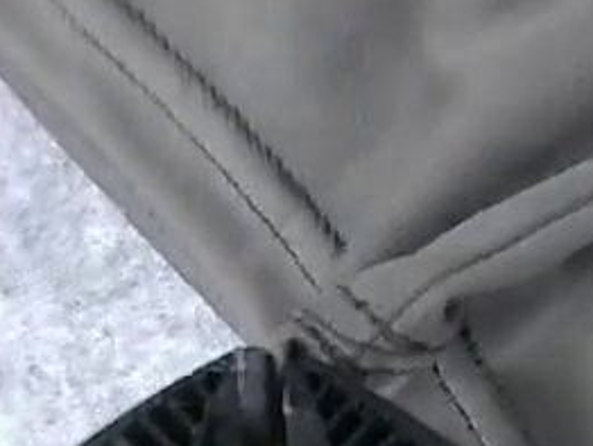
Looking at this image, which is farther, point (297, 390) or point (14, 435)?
point (14, 435)

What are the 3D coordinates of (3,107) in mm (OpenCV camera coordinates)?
(-45, -18, 159)

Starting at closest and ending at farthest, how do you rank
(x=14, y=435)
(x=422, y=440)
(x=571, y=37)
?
1. (x=422, y=440)
2. (x=571, y=37)
3. (x=14, y=435)

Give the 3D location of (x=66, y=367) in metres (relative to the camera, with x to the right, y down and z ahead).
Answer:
(-0.037, 0.024, 0.169)

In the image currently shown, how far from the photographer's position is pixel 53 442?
0.173 metres

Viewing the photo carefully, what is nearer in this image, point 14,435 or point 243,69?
point 243,69

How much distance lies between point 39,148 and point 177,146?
2.6 cm

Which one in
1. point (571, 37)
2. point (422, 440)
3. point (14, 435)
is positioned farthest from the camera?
point (14, 435)

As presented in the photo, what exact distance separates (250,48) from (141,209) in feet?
0.096

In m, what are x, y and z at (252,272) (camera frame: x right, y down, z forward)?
(-0.006, 0.007, 0.148)

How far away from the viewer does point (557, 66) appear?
13.6 centimetres

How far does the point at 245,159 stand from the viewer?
14.7cm

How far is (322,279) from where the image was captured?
0.483ft

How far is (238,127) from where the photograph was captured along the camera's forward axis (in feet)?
0.483

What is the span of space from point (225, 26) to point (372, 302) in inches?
1.75

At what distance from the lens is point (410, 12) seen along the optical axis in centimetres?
14.4

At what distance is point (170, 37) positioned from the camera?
14.7 cm

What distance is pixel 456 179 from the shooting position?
0.141m

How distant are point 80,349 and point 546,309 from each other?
74 millimetres

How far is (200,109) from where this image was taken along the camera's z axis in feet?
0.484

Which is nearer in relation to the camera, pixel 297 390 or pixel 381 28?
pixel 297 390

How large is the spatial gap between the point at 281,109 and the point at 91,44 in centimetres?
2.9
